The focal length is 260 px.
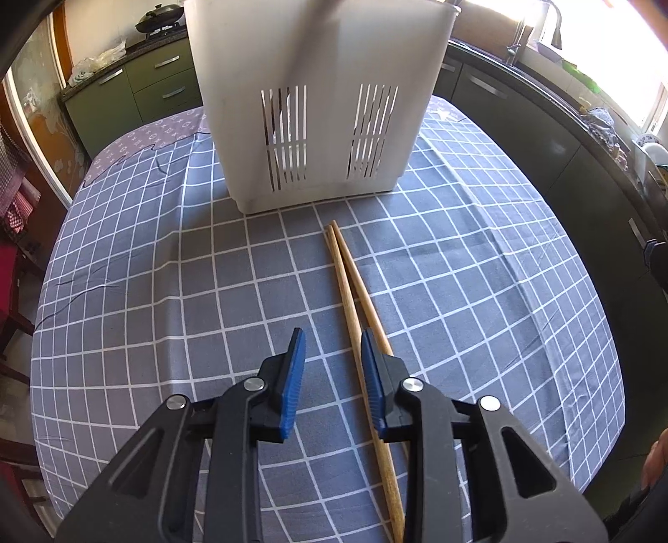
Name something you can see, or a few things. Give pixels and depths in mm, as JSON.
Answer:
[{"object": "checked tablecloth", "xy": [166, 272], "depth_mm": 154}, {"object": "white utensil holder", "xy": [317, 104], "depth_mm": 116}]

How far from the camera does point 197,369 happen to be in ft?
0.413

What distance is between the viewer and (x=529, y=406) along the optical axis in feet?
0.397

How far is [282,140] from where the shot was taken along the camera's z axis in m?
0.131

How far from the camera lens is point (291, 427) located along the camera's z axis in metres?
0.072

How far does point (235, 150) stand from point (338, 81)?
0.227 feet

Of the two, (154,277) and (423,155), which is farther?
(423,155)

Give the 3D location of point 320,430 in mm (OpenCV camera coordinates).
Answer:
(-6, 82, 116)

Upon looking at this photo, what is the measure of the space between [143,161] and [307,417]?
0.306m

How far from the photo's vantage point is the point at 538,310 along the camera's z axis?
0.517ft

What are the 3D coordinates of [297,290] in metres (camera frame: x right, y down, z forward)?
(-0.021, 0.010, 0.155)

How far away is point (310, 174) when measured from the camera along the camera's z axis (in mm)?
162

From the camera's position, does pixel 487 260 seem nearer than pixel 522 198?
Yes

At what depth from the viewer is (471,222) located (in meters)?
0.193

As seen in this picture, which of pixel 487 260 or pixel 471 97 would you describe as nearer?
pixel 487 260

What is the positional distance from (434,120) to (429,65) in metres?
0.226

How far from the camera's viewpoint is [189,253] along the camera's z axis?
0.531 ft

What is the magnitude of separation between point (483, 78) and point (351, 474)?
843mm
